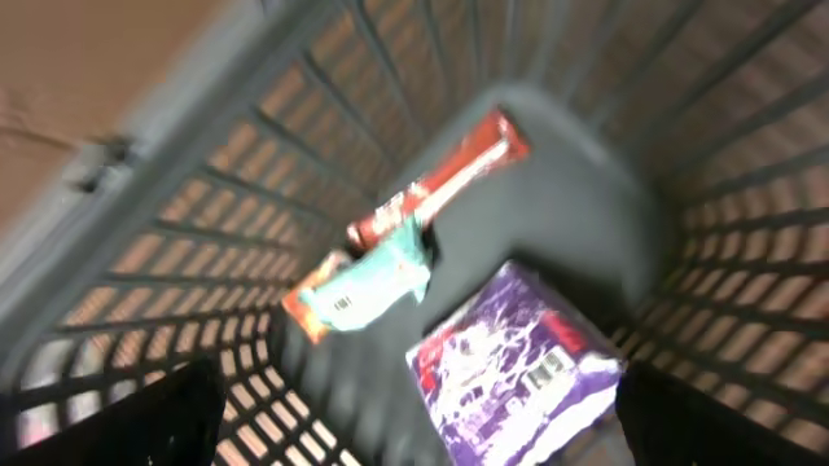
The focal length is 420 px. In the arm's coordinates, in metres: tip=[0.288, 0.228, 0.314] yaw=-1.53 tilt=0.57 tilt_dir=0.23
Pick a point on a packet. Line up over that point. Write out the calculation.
Packet: pixel (416, 201)
Where the gripper would land: (455, 305)
Gap right in the picture ~ -0.033 m
Gap up in the picture ~ 0.089 m
Picture right, in the arm's axes = (cos(yaw), sin(yaw)) = (cos(-1.53), sin(-1.53)) = (0.041, -0.999)
Picture up, in the arm's axes = (-sin(yaw), cos(yaw)) = (0.999, 0.041)
Move = gap right * picture right + gap up * picture up = -0.033 * (0.041, -0.999) + 0.089 * (0.999, 0.041) = (0.088, 0.037) m
New position = tip + move = (0.288, 0.228) + (0.088, 0.037) = (0.376, 0.265) m
Distance to move = sqrt(0.088**2 + 0.037**2) = 0.095 m
Lined up before the move (within 0.02 m)? 0.095 >= 0.02, so no
